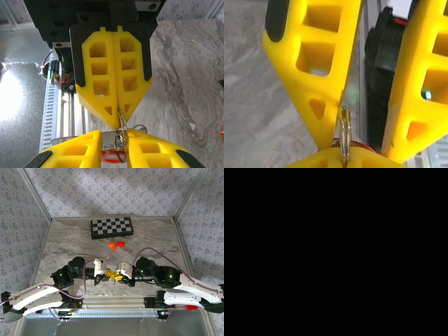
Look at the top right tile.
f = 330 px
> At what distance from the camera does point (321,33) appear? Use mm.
93 millimetres
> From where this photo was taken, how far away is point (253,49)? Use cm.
56.7 centimetres
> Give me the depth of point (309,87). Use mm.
95 millimetres
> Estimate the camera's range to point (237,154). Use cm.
42.6 centimetres
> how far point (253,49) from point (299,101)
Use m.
0.493 metres
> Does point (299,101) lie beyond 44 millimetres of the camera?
yes
